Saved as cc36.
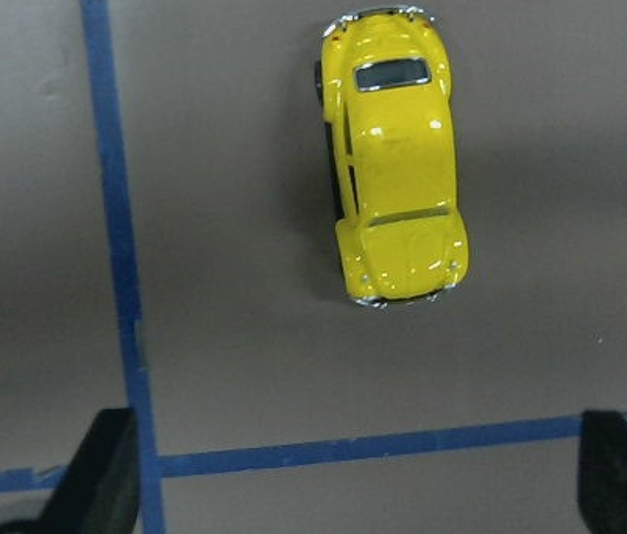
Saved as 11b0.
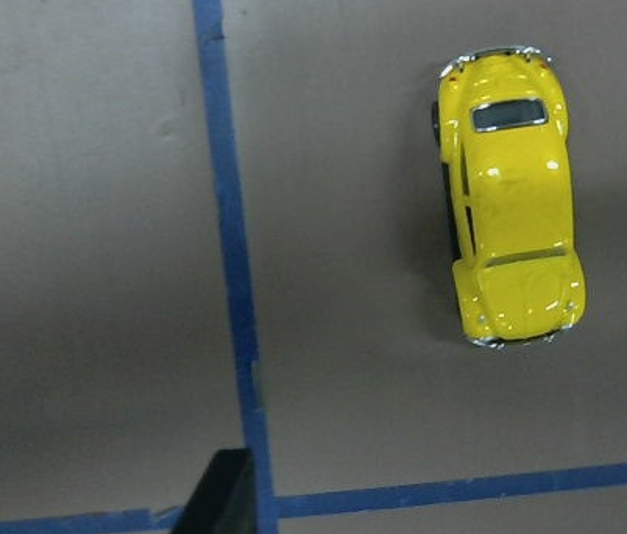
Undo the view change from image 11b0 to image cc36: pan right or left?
left
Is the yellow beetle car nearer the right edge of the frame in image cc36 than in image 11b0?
no
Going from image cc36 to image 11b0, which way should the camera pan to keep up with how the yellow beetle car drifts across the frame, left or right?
right
